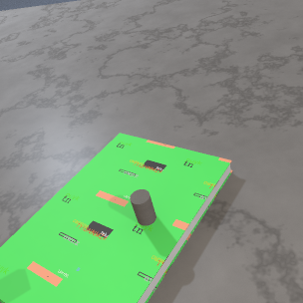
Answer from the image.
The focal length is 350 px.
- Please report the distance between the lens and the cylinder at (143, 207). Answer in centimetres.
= 32.4
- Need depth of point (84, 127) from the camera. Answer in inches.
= 21.1
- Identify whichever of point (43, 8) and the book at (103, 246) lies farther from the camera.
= point (43, 8)
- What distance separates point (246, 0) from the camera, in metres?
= 0.824
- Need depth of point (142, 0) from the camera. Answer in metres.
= 1.000
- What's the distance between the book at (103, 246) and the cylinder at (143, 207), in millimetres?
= 54
